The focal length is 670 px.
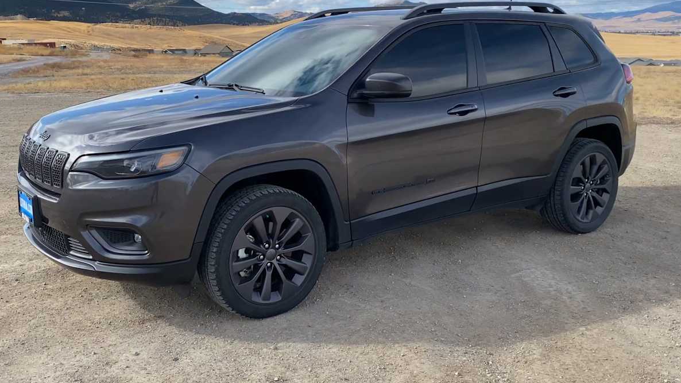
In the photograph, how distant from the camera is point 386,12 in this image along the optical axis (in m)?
4.95

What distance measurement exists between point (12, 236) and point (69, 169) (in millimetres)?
2295

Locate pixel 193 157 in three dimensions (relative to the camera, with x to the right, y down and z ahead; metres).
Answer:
(-0.78, -0.18, 3.51)

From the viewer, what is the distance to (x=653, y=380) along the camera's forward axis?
3.37 meters

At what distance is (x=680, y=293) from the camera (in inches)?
176

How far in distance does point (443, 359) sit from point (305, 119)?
1.55 metres

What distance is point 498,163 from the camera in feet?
16.1

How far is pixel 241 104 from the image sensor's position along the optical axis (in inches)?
157

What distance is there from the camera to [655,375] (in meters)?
3.42

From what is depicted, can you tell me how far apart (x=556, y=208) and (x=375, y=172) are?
6.41ft

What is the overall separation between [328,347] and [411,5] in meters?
2.64

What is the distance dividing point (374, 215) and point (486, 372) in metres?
1.28

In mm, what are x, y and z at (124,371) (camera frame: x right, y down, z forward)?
(-1103, 917, 3364)

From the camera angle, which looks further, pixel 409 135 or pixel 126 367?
pixel 409 135

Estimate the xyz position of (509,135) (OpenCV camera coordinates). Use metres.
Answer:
(1.22, -0.41, 4.90)

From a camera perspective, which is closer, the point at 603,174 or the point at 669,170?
the point at 603,174

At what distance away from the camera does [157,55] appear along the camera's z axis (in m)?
58.6

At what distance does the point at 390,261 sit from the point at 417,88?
1320 millimetres

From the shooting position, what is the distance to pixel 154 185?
3425 mm

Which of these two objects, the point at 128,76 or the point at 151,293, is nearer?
the point at 151,293

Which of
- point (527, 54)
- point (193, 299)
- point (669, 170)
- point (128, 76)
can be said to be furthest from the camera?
point (128, 76)

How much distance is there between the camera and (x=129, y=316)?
3981 millimetres

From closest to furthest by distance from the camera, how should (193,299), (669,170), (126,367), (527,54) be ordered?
(126,367) < (193,299) < (527,54) < (669,170)
